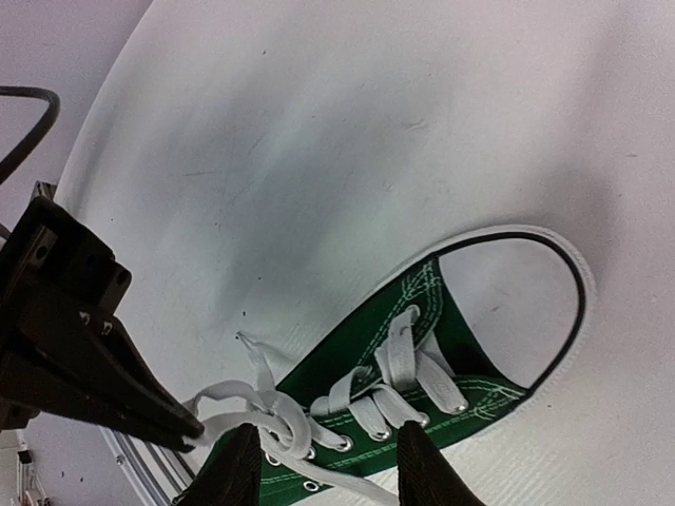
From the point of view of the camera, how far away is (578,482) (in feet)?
0.438

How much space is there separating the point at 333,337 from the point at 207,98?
0.814 ft

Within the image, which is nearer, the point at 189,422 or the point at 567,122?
the point at 189,422

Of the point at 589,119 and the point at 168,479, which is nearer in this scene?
the point at 589,119

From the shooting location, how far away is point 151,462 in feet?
0.900

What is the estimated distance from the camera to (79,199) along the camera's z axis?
0.423 m

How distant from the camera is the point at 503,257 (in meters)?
0.137

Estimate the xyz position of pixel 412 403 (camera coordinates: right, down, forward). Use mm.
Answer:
(34, 60, 136)

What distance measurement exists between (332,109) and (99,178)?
13.35 inches

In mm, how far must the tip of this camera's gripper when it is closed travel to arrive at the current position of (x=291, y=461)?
65

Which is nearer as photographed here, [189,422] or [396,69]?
[189,422]

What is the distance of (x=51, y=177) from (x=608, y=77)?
0.720 m

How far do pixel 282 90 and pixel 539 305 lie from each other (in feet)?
0.751

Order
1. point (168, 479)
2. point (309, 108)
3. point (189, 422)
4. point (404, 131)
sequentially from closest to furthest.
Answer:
1. point (189, 422)
2. point (404, 131)
3. point (309, 108)
4. point (168, 479)

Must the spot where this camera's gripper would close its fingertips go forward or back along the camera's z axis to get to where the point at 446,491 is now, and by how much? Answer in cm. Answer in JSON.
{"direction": "back", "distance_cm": 3.5}

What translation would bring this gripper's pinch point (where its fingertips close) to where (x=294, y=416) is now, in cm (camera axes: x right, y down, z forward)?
(-1.7, 1.7, 4.7)

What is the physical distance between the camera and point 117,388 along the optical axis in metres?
0.106

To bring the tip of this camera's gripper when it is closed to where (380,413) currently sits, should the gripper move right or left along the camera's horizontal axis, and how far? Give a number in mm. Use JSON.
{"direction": "right", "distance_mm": 18}

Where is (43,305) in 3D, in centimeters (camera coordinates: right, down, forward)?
(-9.9, 1.8, 9.8)

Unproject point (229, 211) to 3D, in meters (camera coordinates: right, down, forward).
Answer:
(-0.076, -0.032, 0.267)

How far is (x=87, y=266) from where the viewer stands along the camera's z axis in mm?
144

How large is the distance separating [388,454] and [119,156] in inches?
16.28

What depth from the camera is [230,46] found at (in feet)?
0.977

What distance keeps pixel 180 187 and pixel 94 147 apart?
24.6cm

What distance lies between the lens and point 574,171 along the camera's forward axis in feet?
0.514

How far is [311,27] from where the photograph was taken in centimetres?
25.2

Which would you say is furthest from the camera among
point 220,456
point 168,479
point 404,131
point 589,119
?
point 168,479
